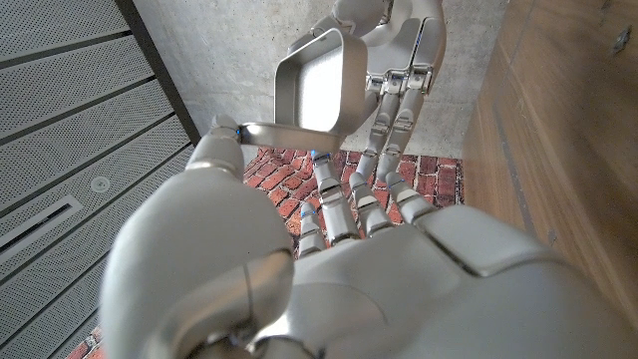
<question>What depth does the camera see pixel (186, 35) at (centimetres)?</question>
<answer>About 104.6 centimeters from the camera.</answer>
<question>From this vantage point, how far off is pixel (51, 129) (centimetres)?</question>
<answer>Roughly 90.5 centimeters from the viewpoint.</answer>
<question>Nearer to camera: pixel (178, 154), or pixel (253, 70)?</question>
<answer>Pixel (253, 70), it seems.</answer>
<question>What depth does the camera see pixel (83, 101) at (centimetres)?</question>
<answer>About 97.4 centimeters from the camera.</answer>
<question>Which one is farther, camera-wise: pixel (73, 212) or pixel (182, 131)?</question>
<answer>Pixel (182, 131) is more distant.</answer>
